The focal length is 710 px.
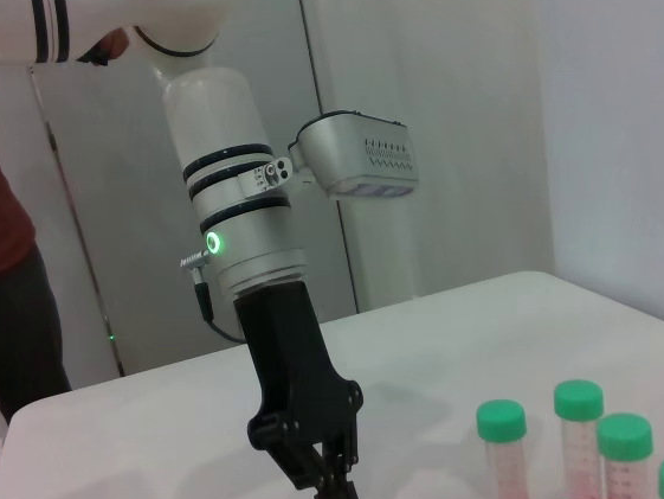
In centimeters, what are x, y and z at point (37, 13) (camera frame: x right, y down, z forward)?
(-14.9, -11.9, 37.3)

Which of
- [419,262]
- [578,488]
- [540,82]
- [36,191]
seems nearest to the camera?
[578,488]

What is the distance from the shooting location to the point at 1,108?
1.770 metres

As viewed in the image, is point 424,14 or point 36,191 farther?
point 36,191

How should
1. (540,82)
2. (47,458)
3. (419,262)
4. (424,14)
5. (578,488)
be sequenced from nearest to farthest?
(578,488), (47,458), (540,82), (424,14), (419,262)

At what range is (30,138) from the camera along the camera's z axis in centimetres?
179.4

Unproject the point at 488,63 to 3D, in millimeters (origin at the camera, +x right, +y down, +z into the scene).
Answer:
(244, -291, 1122)

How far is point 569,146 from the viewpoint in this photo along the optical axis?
0.802m

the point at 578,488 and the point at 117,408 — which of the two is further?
the point at 117,408

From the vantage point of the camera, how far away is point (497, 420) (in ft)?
1.072

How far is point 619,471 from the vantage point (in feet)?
1.005

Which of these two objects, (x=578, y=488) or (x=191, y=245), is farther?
(x=191, y=245)

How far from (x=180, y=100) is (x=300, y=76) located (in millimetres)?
1396

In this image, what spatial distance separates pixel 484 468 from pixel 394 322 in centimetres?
31.1

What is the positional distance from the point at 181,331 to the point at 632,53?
1.469m

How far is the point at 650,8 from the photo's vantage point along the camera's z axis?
642 mm

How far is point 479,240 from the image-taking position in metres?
1.281

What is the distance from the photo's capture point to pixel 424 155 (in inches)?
54.94

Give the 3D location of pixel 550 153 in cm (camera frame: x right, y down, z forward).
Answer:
(25.7, -11.3, 83.9)

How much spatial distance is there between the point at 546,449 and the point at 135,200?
1.495 meters

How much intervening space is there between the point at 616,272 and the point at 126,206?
53.61 inches

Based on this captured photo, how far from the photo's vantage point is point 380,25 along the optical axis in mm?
1432

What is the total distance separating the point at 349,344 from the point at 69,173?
4.167 ft
